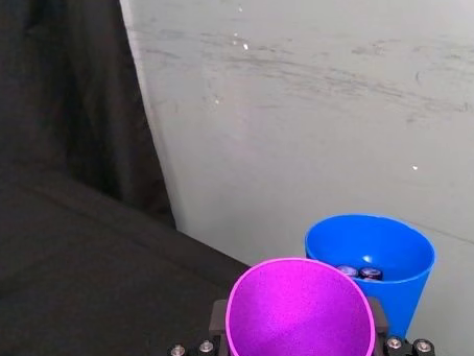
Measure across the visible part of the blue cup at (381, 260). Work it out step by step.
Physical size ≈ 6.1 cm
Edges: (333, 216), (420, 296)
Size in the image = √((420 - 333)² + (296 - 216)²) = 118 px
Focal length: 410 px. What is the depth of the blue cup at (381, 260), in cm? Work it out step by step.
Depth = focal length × physical size / size in the image = 410 × 6.1 / 118 = 21.2 cm
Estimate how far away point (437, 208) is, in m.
0.585
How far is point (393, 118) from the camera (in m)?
0.578
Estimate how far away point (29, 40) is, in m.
0.705
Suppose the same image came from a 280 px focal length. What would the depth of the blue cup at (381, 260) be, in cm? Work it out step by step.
Depth = focal length × physical size / size in the image = 280 × 6.1 / 118 = 14.5 cm
